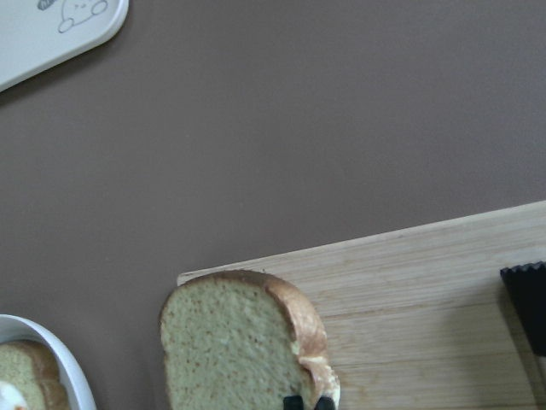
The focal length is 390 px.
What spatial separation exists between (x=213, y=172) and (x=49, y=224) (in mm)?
161

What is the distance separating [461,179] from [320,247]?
0.271 feet

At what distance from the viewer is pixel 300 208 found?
0.241 m

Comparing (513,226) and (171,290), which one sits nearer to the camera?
(513,226)

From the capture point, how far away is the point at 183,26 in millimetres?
301

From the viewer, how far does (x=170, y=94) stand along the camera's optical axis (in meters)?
0.296

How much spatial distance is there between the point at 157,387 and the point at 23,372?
10.4cm

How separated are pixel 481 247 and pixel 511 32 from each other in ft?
0.390

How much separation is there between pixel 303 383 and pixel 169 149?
0.192 meters

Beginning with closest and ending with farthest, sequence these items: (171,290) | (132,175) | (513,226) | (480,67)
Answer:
1. (513,226)
2. (480,67)
3. (171,290)
4. (132,175)

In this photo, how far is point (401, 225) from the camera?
21.7cm

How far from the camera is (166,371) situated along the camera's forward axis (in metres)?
0.200

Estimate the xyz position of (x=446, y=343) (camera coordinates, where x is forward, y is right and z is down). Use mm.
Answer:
(182, 79, 64)

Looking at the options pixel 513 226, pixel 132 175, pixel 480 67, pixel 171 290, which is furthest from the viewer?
pixel 132 175

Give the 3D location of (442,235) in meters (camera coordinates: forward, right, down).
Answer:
(0.189, 0.081, 0.015)

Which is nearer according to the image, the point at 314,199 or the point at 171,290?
the point at 314,199

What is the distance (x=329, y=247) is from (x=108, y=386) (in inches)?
7.63

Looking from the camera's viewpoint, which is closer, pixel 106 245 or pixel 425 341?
pixel 425 341

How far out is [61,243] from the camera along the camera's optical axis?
12.52 inches

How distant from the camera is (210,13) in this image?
0.960ft

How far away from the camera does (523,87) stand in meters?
0.204

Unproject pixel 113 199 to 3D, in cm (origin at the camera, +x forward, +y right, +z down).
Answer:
(30.3, -12.3, -0.3)

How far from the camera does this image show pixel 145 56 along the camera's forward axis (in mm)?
312
